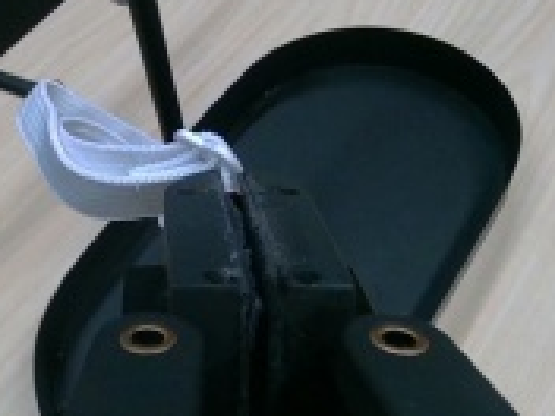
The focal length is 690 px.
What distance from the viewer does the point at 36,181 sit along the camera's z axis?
0.402 meters

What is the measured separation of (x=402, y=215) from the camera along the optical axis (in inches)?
14.53

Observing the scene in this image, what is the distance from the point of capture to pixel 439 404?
0.065m

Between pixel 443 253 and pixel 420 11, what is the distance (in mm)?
193

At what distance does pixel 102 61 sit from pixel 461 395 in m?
0.441

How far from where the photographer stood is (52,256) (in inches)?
14.46

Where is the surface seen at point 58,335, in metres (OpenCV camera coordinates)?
(-0.106, 0.062, 0.322)

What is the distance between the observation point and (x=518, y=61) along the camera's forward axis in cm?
43.7

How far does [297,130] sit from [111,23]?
0.181 m

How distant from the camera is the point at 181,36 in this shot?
47.5 cm

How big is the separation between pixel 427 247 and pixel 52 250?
199mm

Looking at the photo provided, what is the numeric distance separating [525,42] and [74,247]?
0.301 meters

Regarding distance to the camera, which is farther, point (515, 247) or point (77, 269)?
point (515, 247)

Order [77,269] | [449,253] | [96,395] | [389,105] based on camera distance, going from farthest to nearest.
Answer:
[389,105]
[449,253]
[77,269]
[96,395]

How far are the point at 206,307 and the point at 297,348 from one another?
12 millimetres

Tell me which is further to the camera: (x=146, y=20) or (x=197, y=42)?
(x=197, y=42)

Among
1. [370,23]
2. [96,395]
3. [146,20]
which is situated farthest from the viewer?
[370,23]

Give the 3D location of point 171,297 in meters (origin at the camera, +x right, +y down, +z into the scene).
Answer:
(-0.012, 0.010, 0.078)

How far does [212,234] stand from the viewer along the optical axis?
3.60 inches

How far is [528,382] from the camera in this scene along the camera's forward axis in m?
0.316

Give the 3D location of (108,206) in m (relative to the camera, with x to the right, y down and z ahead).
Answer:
(-0.036, 0.000, 0.143)

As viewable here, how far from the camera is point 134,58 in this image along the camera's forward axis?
0.465 meters

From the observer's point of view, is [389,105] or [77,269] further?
[389,105]
